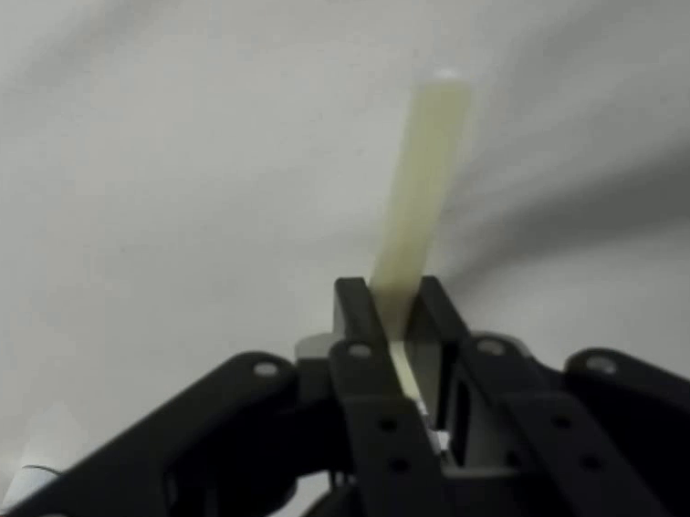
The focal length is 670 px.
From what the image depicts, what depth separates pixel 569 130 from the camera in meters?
0.185

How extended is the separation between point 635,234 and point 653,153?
0.032 metres

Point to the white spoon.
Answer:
(423,168)

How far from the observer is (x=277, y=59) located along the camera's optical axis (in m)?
0.169

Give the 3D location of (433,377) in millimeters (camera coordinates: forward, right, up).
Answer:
(146, 18, -25)

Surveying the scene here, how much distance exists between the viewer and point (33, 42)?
16.6 centimetres

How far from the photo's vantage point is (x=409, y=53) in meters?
0.168

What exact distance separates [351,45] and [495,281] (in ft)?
0.331

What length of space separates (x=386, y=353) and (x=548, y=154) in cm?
9.1

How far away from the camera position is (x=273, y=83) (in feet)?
0.572

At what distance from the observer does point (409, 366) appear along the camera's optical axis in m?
0.167

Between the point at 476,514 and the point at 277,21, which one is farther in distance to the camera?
the point at 277,21

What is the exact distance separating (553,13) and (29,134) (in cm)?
14.6

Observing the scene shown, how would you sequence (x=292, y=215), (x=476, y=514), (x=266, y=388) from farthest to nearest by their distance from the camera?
(x=292, y=215) → (x=266, y=388) → (x=476, y=514)

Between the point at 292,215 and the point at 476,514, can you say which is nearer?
the point at 476,514

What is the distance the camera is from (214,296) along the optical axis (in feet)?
0.798

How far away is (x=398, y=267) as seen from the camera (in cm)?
16.7

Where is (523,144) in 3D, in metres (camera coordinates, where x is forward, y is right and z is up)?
(0.189, 0.048, 0.031)
